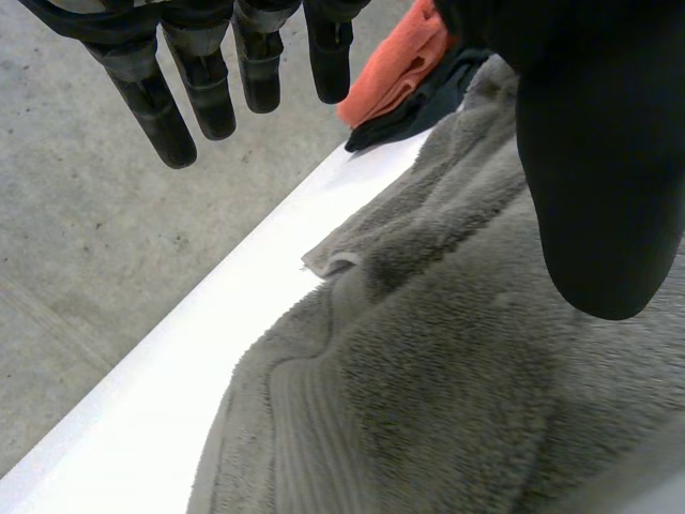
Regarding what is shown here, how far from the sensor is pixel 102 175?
0.63m

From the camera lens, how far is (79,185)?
612 mm

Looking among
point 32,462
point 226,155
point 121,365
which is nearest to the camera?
point 32,462

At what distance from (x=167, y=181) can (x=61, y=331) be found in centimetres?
27.6

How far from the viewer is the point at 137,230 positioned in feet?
2.15

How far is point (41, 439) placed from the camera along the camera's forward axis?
550 mm

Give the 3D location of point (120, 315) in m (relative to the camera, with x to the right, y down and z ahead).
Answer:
(-0.335, 0.082, 0.628)

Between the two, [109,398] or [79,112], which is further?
[79,112]

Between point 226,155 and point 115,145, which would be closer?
point 115,145

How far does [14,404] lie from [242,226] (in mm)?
416

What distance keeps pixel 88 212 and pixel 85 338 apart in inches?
7.25

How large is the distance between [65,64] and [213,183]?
26.9 cm

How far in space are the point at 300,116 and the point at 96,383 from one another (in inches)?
24.18

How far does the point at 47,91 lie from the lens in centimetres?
59.9

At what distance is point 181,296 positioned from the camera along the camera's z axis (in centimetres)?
68.4

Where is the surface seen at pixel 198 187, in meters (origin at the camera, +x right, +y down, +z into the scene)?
(-0.251, -0.126, 0.725)

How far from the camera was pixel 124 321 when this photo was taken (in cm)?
63.1

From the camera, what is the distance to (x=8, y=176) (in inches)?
22.06

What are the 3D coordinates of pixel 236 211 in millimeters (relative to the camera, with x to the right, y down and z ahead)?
(-196, -90, 766)

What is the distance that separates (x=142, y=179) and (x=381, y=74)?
15.98 inches

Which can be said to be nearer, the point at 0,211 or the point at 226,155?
the point at 0,211

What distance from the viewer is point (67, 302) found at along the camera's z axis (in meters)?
0.59

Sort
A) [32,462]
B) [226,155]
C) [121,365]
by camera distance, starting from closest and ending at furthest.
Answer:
[32,462] → [121,365] → [226,155]
